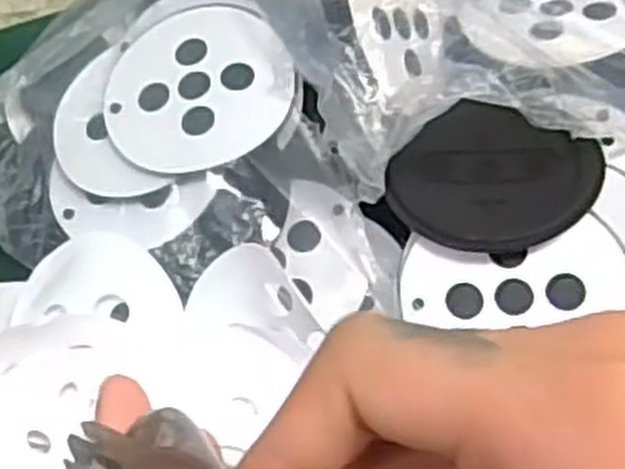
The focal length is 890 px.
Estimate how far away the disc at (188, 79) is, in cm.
28.2
